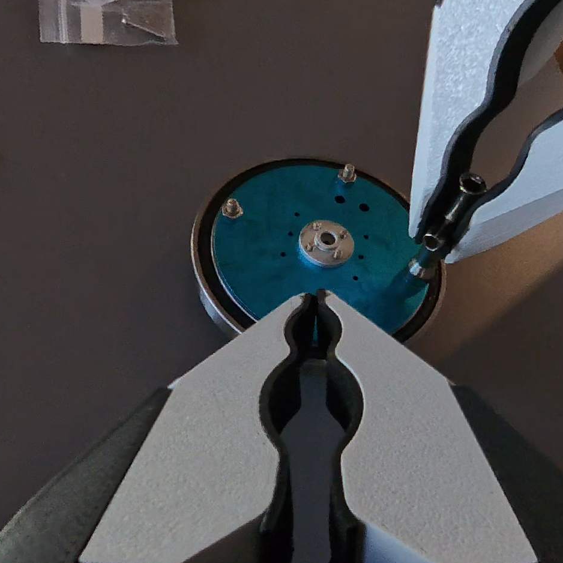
### What's the depth to point <135, 233>?
8.0 inches

### Which sits in front relative to the camera, point <423, 506> or point <467, 305>?
point <423, 506>

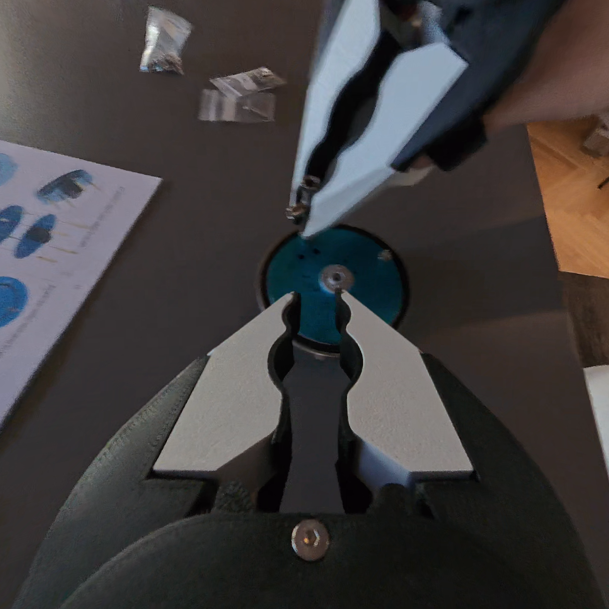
### What's the depth to point <338, 461>?
6.4 inches

### Which sits in front relative to the camera, point <19, 488> or point <264, 388>?
point <264, 388>

